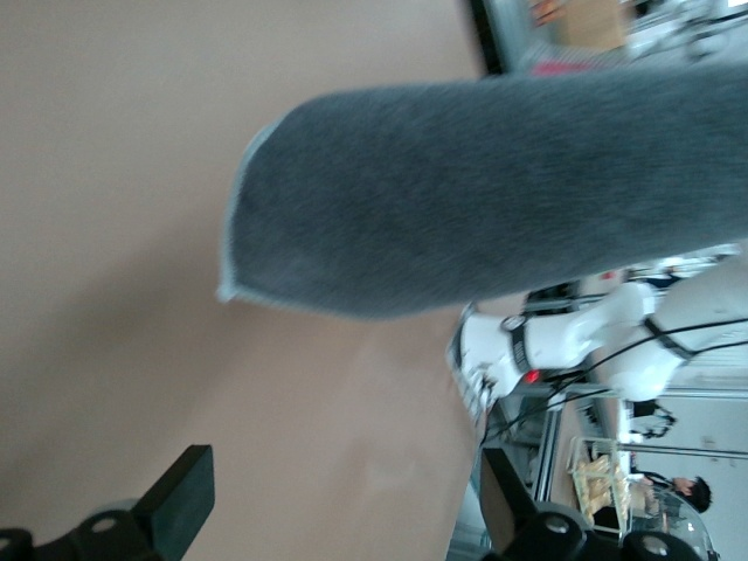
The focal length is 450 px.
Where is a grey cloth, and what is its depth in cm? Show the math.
Location: (409, 199)
Opposite edges: (475, 83), (493, 295)
Size in pixels = √((493 - 475)² + (295 - 83)²) = 213 px
Real size ≈ 9.6 cm
Distance from the camera = focal length · real size / size in pixels = 450 · 9.6 / 213 = 20.3 cm
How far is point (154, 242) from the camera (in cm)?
45.7
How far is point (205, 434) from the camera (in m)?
0.48
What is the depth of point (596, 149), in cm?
17.9
